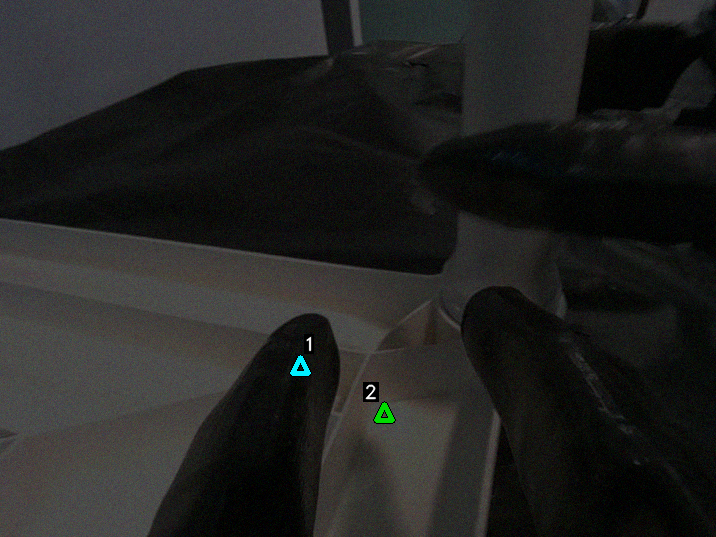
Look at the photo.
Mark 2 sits 172 mm from the camera.
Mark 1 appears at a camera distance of 75 mm.
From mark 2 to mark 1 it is 106 mm.
